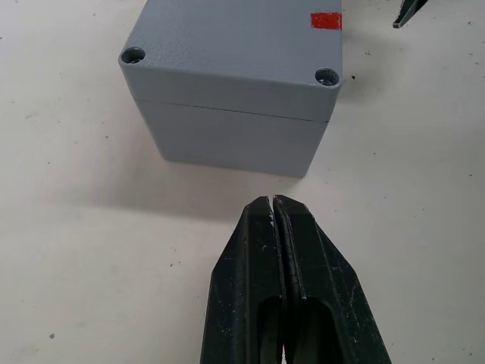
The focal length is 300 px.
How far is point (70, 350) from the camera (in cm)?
10.5
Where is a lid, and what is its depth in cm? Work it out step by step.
Pixel: (227, 52)
Edge pixels: (120, 60), (341, 60)
Size in the image = 341 − 120 = 221 px
Physical size ≈ 6.9 cm
Depth = focal length × physical size / size in the image = 300 × 6.9 / 221 = 9.4 cm
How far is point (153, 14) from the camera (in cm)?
10.2
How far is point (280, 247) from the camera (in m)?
0.071
